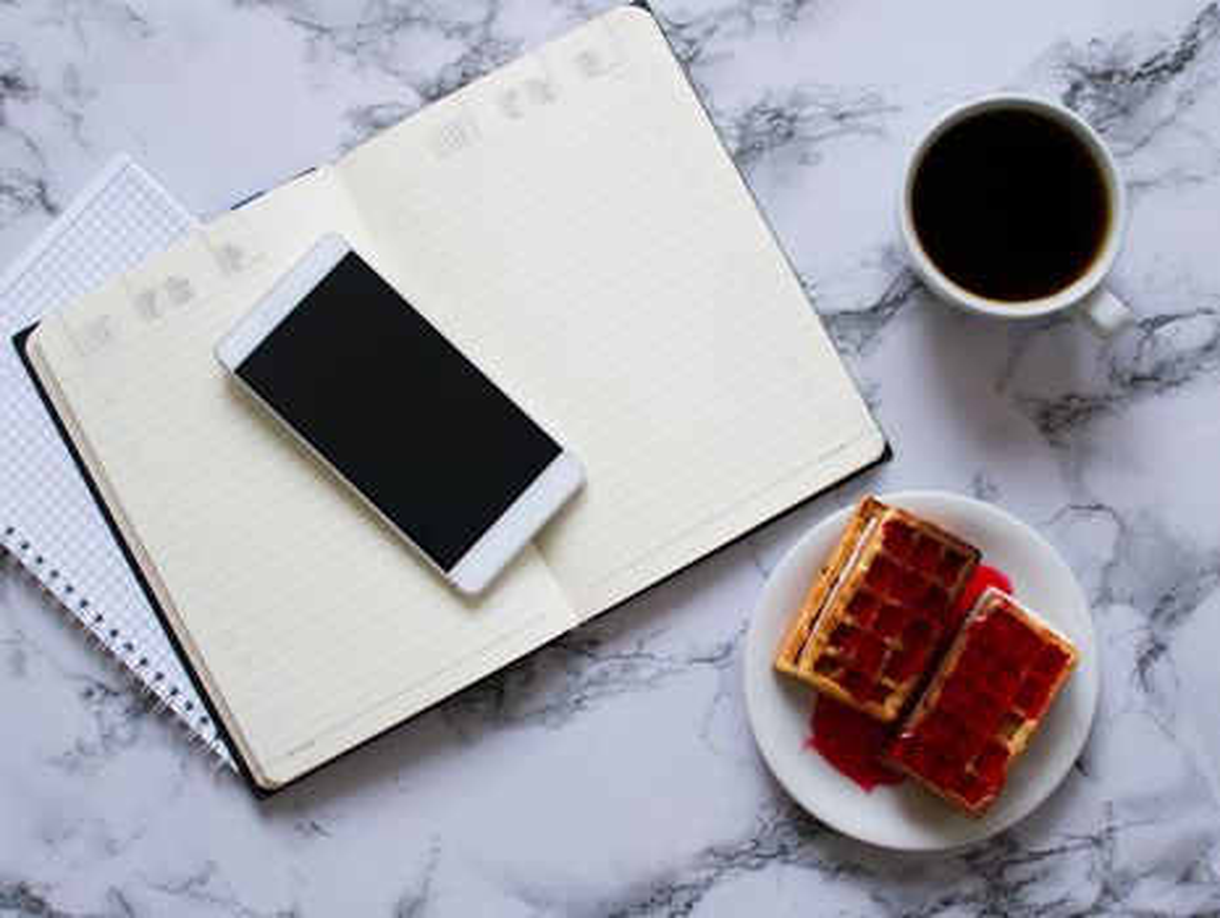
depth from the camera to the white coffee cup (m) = 0.900
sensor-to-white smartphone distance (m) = 0.946
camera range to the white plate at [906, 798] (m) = 0.949
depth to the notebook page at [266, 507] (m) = 0.953
